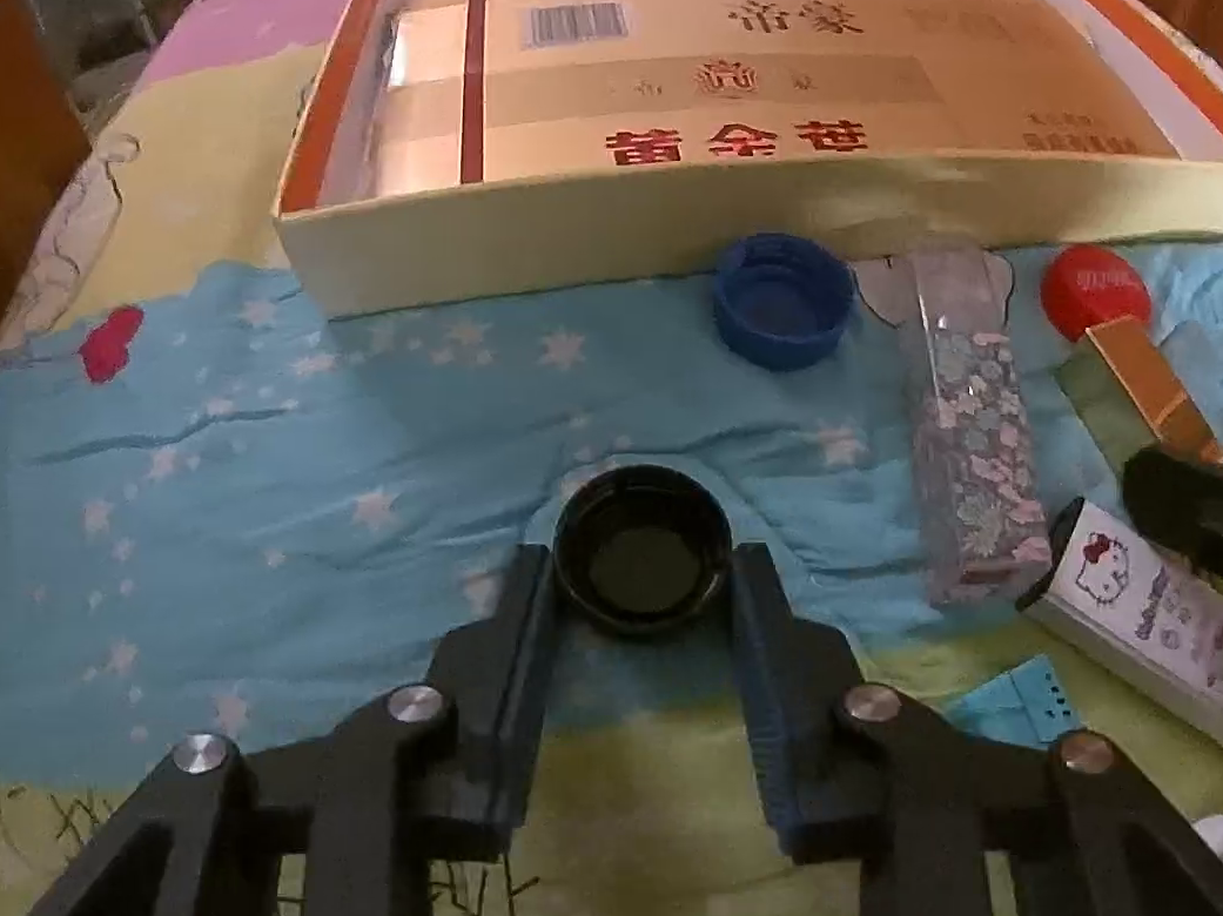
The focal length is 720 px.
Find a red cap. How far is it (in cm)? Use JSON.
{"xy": [1087, 288], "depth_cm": 15.2}
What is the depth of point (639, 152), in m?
0.19
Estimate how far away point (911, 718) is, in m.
0.07
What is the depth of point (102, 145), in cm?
20.9
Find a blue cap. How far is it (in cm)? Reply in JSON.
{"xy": [780, 294], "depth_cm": 15.5}
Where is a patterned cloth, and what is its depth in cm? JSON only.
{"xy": [226, 505], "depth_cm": 13.0}
